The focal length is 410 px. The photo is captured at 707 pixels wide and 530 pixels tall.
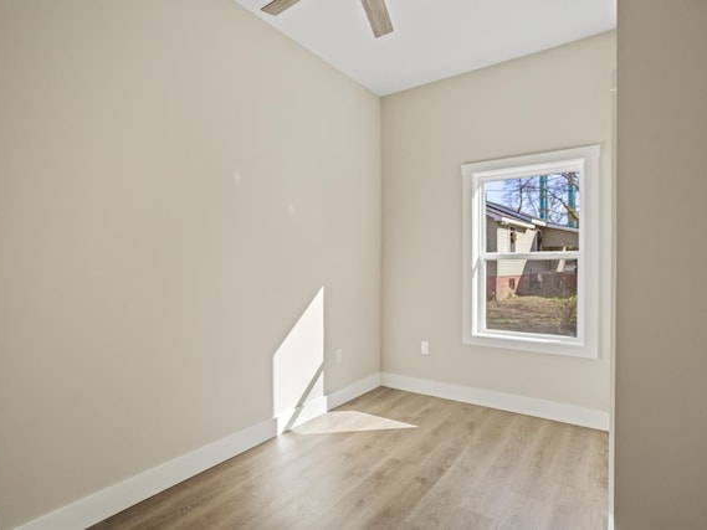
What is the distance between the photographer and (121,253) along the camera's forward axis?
202 cm

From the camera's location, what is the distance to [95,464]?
1.92m

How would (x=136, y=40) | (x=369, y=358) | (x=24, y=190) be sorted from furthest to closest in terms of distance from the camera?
1. (x=369, y=358)
2. (x=136, y=40)
3. (x=24, y=190)

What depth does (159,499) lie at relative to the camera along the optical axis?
6.90 feet

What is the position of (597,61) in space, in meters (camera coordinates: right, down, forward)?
(1.81, -1.52, 3.08)

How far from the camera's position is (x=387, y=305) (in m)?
4.16

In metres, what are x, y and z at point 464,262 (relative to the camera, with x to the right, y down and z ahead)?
(0.99, -0.02, 3.68)

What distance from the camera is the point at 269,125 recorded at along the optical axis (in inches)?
113

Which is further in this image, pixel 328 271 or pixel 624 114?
pixel 328 271

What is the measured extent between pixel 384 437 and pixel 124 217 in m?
2.21

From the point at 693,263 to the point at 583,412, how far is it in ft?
8.13

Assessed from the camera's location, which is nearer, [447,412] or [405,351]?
[447,412]

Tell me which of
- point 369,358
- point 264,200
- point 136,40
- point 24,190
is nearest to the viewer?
point 24,190

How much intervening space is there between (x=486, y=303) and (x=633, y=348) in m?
2.56

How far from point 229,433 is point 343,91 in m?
2.95

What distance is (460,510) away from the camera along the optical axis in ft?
6.76

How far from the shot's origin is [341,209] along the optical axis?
3617mm

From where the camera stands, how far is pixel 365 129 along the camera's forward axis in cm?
396

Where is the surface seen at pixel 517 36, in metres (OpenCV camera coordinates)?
(1.23, -1.72, 3.09)

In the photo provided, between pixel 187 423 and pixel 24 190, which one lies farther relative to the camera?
pixel 187 423

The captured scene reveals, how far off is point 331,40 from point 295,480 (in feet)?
10.1

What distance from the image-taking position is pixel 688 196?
111cm

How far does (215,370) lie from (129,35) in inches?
75.6
